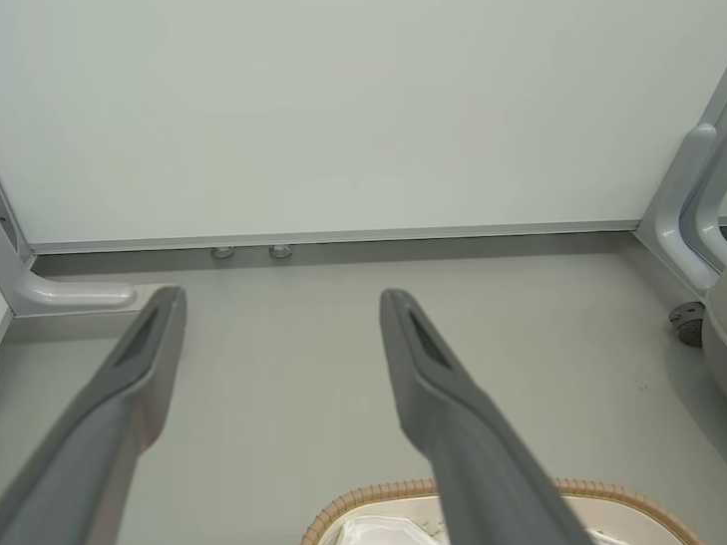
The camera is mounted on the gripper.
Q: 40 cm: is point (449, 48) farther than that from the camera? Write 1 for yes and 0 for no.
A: 1
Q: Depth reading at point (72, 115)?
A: Approximately 53.0 cm.
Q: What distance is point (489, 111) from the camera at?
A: I'd estimate 65.4 cm.
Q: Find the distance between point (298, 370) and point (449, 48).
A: It's about 42.7 cm.
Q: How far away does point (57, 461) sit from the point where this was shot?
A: Its depth is about 5.9 cm.
